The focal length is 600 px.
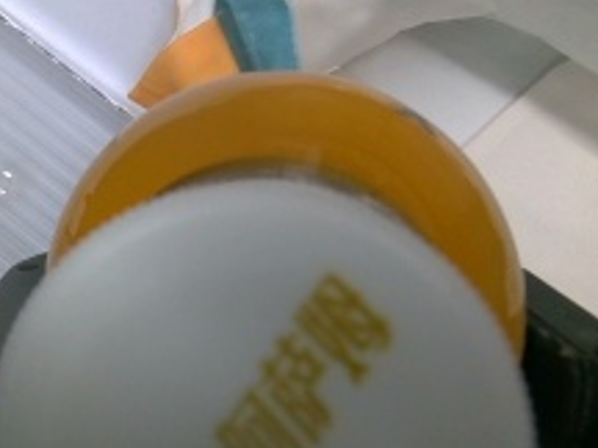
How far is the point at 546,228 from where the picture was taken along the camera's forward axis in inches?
12.60

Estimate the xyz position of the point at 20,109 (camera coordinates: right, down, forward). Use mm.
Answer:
(-153, -64, 315)

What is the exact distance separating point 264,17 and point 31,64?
0.157 meters

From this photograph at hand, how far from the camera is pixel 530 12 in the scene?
26.1 centimetres

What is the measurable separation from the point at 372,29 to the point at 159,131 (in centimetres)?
19.9

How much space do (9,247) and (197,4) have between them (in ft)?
0.586

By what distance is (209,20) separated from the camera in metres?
0.231

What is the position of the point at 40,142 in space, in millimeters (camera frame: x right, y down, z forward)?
(-142, -45, 316)

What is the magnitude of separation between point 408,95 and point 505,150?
55mm

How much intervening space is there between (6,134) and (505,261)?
304 mm

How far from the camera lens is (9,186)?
12.51 inches

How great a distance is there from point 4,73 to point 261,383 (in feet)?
1.046

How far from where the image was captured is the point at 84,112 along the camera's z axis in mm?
315

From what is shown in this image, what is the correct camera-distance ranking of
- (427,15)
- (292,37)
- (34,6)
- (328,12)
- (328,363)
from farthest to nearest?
(34,6)
(427,15)
(328,12)
(292,37)
(328,363)

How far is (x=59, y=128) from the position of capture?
0.316 m

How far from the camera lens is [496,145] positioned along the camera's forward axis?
31.7cm

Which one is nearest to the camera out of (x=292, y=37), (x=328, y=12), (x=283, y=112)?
(x=283, y=112)

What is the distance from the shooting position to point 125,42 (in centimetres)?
31.3

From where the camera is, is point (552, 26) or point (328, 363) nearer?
point (328, 363)

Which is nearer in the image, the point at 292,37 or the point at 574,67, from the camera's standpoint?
the point at 292,37

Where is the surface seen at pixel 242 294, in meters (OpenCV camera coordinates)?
(-0.005, 0.007, 0.055)

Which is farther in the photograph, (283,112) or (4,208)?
(4,208)

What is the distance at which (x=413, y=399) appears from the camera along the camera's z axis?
0.187 feet
